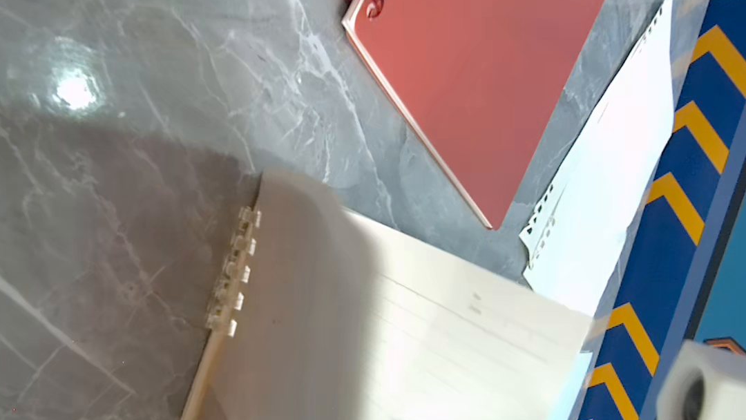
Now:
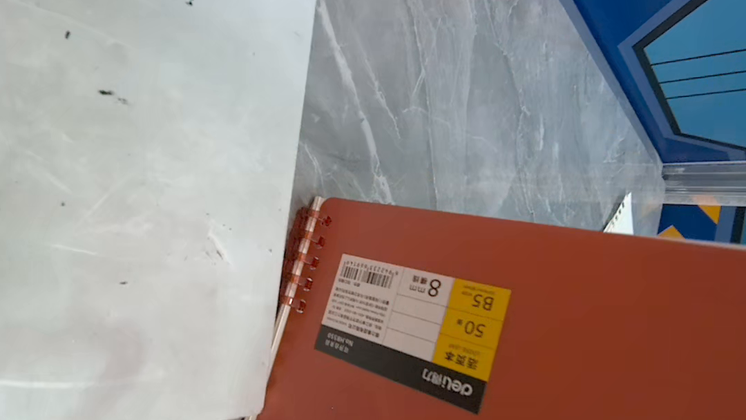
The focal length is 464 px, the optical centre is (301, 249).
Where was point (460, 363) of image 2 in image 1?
moved
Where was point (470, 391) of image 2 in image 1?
moved
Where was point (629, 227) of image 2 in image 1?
[664, 39]
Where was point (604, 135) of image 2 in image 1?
out of view
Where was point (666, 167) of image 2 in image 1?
out of view
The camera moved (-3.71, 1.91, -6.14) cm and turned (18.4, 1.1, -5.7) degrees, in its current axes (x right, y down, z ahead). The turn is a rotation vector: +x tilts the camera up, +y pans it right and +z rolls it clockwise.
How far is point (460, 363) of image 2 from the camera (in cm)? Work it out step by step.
Match in image 1: it moved, so can't triangulate
Depth ~ 15.4 cm
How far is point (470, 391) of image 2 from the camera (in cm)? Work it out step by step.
Match in image 1: it moved, so can't triangulate
Depth ~ 15.0 cm
